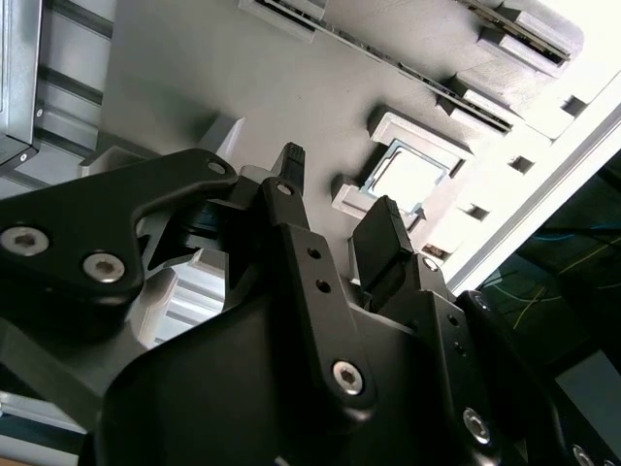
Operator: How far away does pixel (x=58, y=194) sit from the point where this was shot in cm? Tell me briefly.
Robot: Roughly 7.8 centimetres from the viewpoint.
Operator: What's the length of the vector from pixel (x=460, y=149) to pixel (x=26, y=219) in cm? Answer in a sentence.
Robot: They're about 20.1 centimetres apart.
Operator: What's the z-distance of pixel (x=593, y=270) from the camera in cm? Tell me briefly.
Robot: Close to 129.0 centimetres.
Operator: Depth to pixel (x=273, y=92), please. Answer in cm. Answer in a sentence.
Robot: The camera is 20.9 centimetres from pixel (x=273, y=92).
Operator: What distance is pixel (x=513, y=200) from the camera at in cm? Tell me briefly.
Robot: 24.7 centimetres or so.
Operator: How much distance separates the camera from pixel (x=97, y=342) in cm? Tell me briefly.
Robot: 6.7 centimetres, roughly.
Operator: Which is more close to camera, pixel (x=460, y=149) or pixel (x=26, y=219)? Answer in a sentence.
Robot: Pixel (x=26, y=219) is in front.
